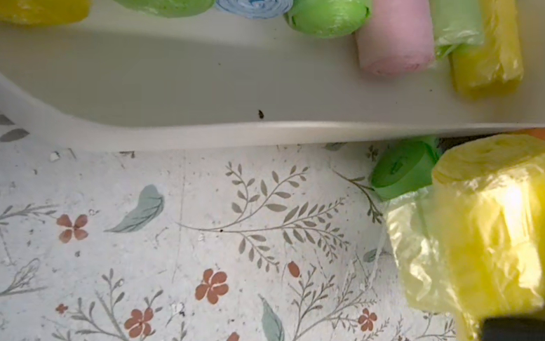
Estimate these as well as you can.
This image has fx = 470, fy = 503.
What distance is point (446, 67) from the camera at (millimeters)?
354 mm or so.

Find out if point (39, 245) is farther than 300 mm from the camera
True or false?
false

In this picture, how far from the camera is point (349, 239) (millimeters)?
Roughly 295 mm.

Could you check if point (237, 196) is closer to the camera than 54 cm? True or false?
true

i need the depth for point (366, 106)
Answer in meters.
About 0.309 m.

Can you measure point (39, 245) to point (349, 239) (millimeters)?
roughly 162 mm

